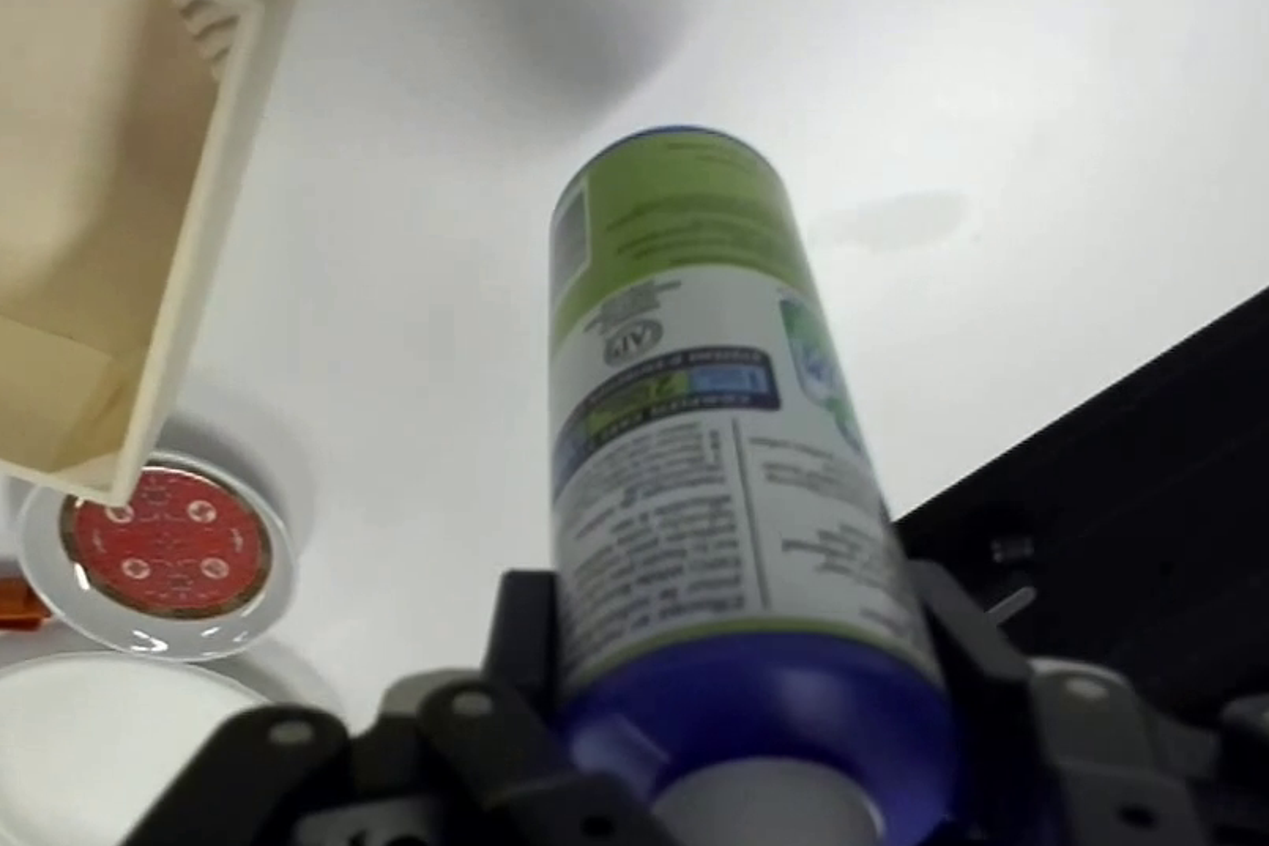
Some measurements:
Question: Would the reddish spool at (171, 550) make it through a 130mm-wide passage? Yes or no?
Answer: Yes.

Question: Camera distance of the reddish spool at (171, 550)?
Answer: 36.2cm.

